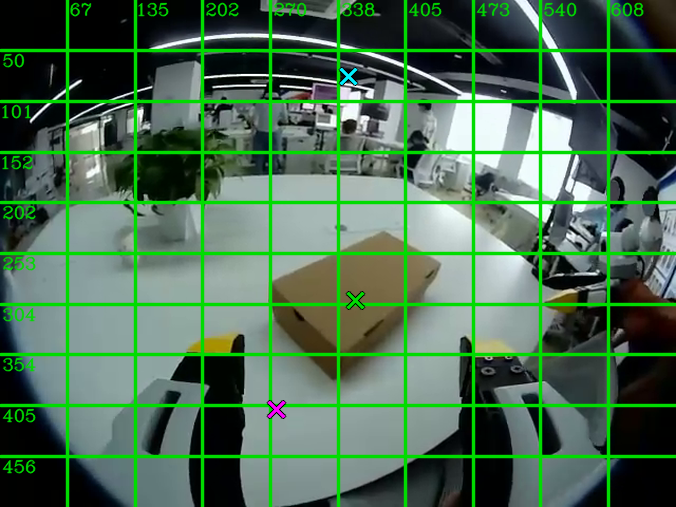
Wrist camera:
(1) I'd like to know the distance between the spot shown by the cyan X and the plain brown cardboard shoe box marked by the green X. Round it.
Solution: ~302 inches
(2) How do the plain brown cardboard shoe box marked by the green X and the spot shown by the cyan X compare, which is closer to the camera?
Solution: The plain brown cardboard shoe box marked by the green X
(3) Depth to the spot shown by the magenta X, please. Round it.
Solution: ~9 inches
